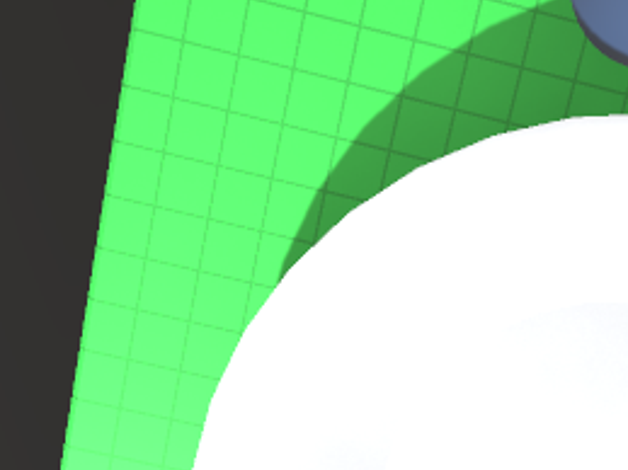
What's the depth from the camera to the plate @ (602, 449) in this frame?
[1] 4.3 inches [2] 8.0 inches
[2] 8.0 inches
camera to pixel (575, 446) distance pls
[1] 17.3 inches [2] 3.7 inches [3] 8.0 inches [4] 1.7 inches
[3] 8.0 inches
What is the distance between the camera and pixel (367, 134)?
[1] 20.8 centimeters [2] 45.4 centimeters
[1] 20.8 centimeters
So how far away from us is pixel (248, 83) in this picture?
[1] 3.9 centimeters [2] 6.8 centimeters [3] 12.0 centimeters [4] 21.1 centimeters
[4] 21.1 centimeters
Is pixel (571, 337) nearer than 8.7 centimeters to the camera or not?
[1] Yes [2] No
[2] No
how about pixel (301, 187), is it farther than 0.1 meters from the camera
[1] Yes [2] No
[1] Yes
